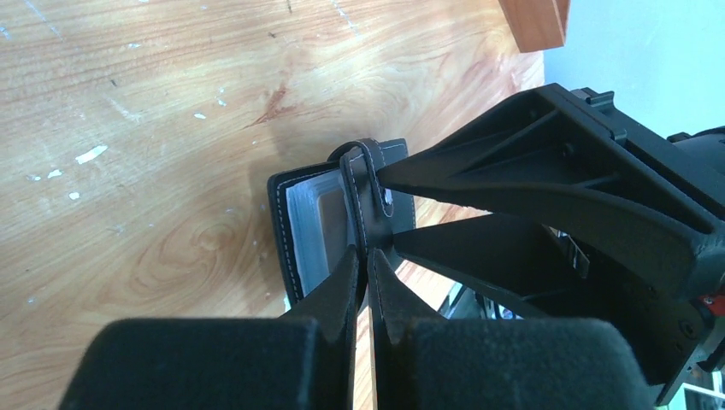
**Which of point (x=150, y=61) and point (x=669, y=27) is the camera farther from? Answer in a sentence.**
Point (x=669, y=27) is farther.

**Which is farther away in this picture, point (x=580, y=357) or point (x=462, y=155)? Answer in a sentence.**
Point (x=462, y=155) sits farther back.

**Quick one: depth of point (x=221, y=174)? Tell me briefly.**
0.146 metres or so.

